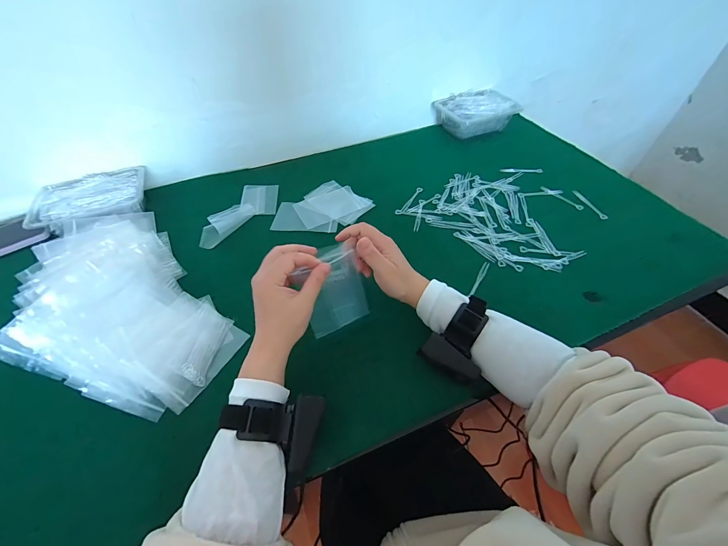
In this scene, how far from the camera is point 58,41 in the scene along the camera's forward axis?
0.626 metres

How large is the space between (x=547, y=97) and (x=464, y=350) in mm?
916

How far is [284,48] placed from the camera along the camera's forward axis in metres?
0.726

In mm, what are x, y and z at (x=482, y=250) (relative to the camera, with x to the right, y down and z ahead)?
(195, -37, 510)

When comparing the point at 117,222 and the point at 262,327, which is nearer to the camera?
the point at 262,327

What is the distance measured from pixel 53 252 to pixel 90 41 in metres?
0.519

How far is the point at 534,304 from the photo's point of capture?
489 millimetres

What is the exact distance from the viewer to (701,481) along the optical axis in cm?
19.7

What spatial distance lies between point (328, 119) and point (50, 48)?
1.872 feet

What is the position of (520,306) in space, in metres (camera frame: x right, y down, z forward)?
(0.252, 0.055, 0.498)

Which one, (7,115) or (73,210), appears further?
(7,115)

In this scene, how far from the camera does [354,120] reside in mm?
801

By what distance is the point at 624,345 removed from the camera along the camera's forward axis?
1382mm

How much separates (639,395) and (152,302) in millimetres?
535

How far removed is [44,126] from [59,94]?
7.7 centimetres

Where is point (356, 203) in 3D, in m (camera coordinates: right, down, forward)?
(-0.013, -0.132, 0.586)

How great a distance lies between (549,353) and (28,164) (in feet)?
3.481

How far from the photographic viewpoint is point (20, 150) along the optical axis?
2.194ft

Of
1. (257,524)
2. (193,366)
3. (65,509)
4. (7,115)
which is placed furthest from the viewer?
(7,115)

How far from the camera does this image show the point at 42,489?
470 mm

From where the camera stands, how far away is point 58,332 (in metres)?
0.351

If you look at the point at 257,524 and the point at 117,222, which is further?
the point at 117,222

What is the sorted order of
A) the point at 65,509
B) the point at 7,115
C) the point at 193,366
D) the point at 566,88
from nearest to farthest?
the point at 193,366 < the point at 65,509 < the point at 7,115 < the point at 566,88
